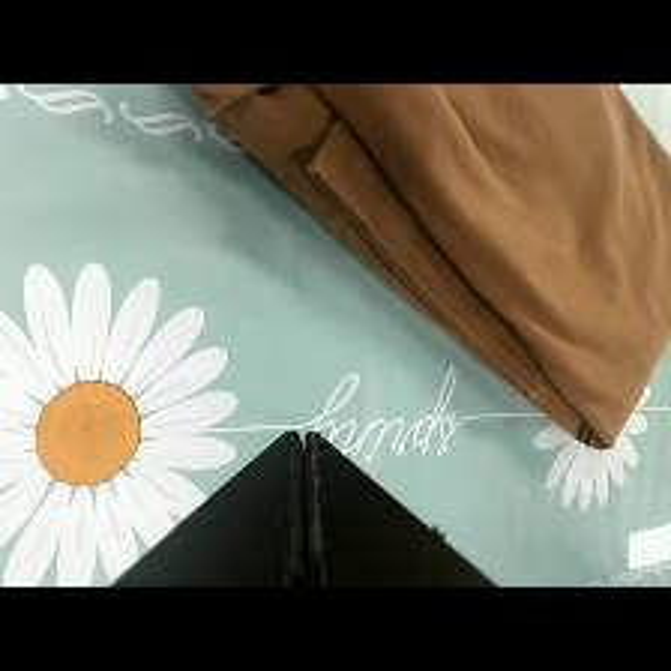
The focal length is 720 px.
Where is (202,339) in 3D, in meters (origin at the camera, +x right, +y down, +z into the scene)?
(-0.043, -0.003, 0.282)

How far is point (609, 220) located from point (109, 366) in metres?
0.288

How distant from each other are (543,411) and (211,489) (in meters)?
0.194

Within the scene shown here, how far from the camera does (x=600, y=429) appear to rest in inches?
15.41

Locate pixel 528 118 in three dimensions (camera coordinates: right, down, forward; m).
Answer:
(0.111, -0.118, 0.371)

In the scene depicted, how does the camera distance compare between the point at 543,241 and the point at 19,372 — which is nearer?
the point at 19,372

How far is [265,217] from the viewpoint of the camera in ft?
0.964

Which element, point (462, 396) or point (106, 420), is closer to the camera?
point (106, 420)

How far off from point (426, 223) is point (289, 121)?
7.7 cm

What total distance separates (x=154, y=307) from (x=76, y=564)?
9.8cm

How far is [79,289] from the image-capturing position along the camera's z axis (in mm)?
253

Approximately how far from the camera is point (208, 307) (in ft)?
0.927

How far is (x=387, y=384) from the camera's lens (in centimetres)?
34.0

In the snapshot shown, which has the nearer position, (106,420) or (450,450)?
(106,420)

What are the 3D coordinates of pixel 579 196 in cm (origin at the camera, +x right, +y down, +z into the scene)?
(14.5, -8.2, 39.0)

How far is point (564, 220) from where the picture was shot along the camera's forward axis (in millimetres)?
379

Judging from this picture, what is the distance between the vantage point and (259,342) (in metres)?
0.298

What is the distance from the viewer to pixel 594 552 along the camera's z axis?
45.2 centimetres

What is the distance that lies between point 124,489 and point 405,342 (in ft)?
0.488

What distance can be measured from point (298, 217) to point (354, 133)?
0.041 metres

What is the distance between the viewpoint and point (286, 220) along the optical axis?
0.300 m
